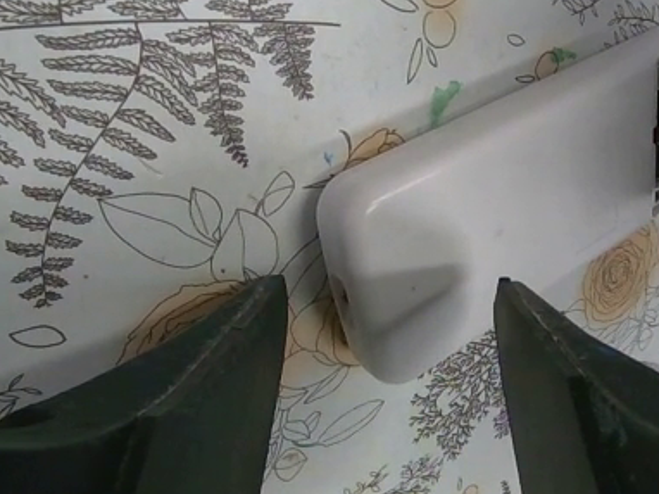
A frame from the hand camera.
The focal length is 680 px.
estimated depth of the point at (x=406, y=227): 5.6 in
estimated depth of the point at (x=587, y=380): 3.4 in
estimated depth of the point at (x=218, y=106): 5.2 in
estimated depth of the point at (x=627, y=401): 3.1 in
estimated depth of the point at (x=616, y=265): 8.8 in
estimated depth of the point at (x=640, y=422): 2.7 in
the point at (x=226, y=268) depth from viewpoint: 5.7 in
